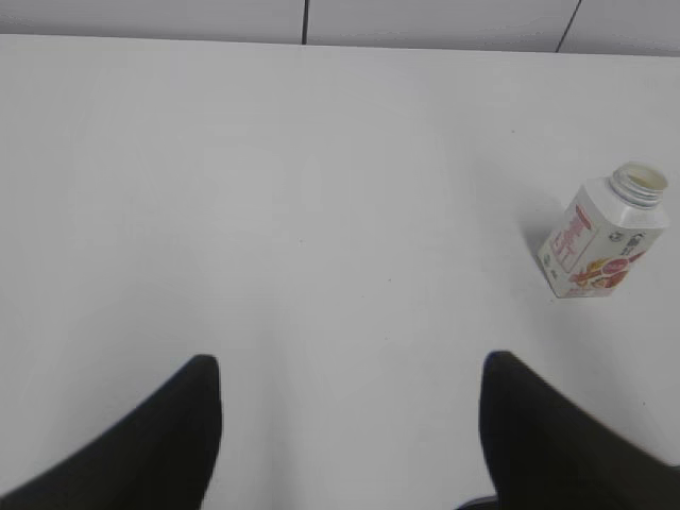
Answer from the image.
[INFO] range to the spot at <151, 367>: 0.375 m.
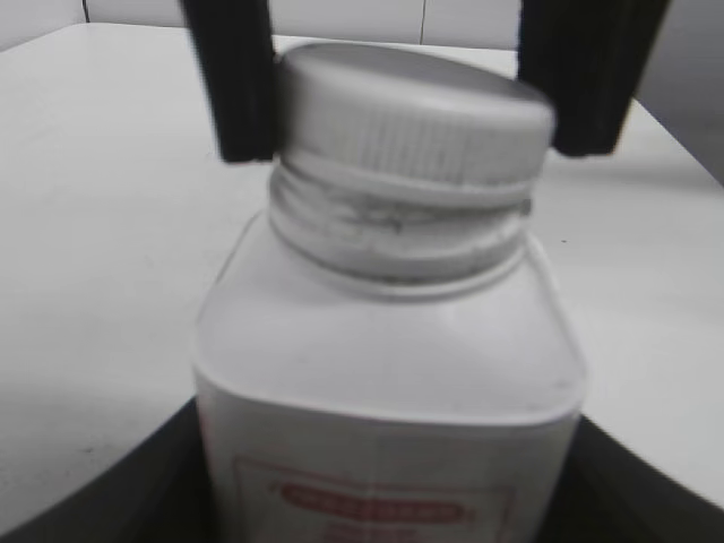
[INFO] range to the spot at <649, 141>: 0.421 m.
